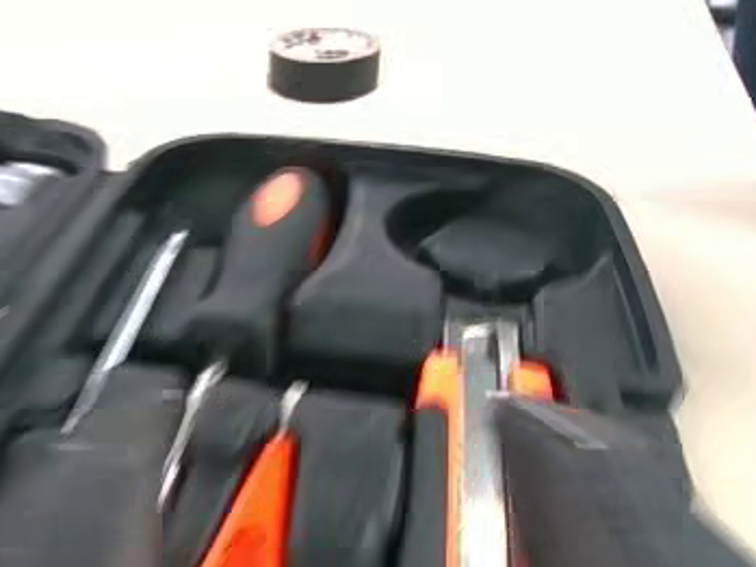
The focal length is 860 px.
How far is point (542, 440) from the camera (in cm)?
9.7
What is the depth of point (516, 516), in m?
0.114
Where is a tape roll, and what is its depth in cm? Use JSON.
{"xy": [326, 66], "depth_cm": 36.2}
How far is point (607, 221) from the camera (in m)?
0.223
